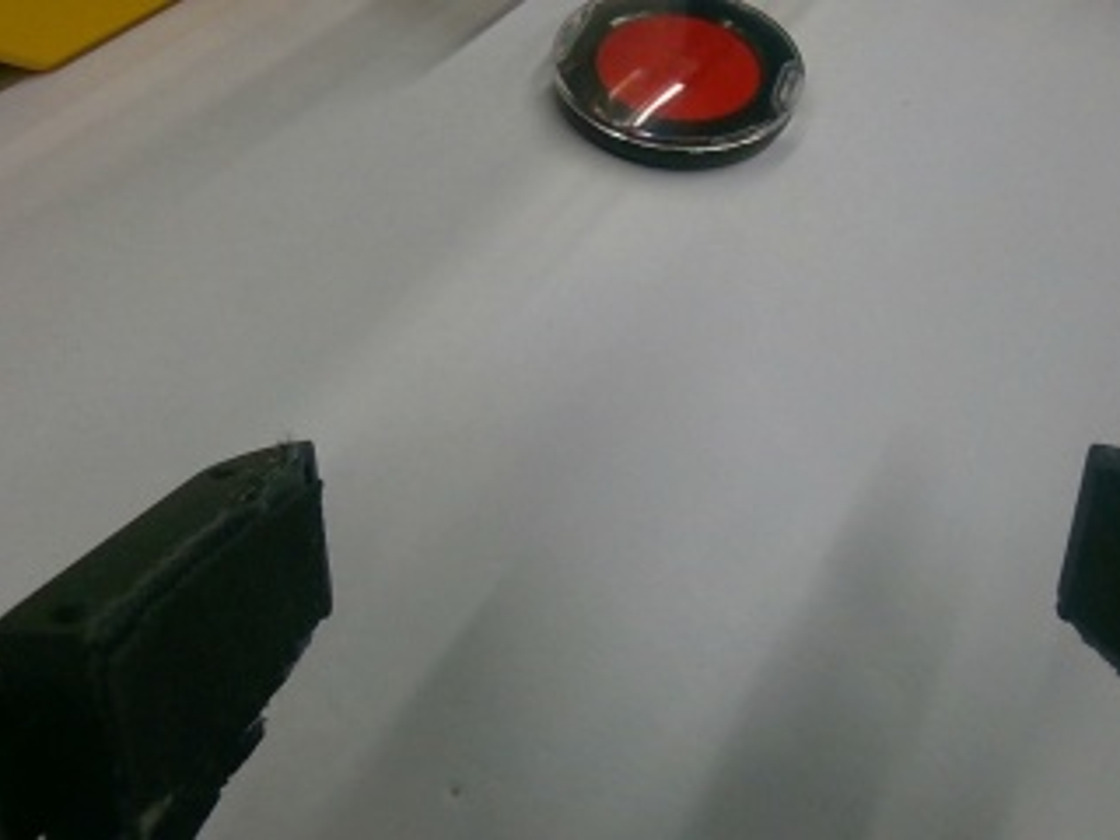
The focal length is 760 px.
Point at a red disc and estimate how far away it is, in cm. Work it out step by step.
Location: (673, 61)
Opposite edges: (596, 68), (761, 68)
Size in the image = 761 - 596 = 165 px
Real size ≈ 4.1 cm
Distance = focal length · real size / size in the image = 760 · 4.1 / 165 = 18.9 cm
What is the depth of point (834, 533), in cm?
13.2
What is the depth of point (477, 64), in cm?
19.8
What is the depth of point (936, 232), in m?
0.17
